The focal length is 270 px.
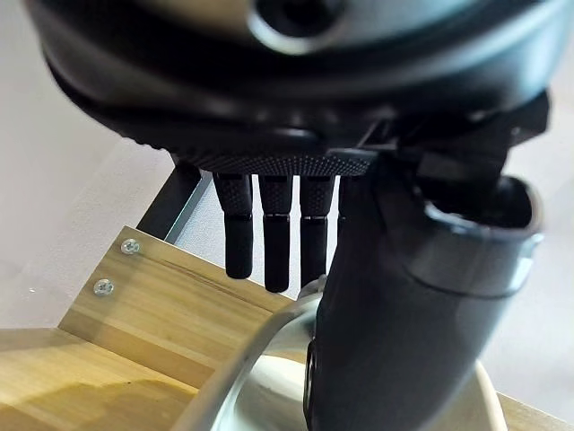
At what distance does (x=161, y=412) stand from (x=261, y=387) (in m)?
0.040

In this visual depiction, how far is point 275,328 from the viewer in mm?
101

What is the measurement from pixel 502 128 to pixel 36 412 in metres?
0.159

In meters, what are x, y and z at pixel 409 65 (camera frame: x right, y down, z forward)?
(0.017, -0.025, 0.041)

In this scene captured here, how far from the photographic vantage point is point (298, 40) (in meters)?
0.041

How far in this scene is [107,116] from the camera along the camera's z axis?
5.4cm

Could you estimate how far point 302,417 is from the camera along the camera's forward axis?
11.5cm

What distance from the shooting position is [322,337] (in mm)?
61

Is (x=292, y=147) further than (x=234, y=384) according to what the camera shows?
No

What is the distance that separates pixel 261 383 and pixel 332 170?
0.102 m

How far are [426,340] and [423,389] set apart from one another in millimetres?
12

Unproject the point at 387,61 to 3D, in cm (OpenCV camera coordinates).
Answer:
(1.4, -2.6, 4.1)

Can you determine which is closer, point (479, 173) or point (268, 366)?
point (479, 173)

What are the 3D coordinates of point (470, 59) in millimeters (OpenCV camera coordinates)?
(26, -25, 40)

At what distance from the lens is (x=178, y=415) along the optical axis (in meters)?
0.104

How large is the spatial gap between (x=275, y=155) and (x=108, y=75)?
3.2 cm

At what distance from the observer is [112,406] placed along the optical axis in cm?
10.0

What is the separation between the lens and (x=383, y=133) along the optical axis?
0.050 meters

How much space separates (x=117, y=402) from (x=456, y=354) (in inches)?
4.69

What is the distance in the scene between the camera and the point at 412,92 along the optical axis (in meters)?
0.044

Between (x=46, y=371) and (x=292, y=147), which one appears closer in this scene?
(x=292, y=147)
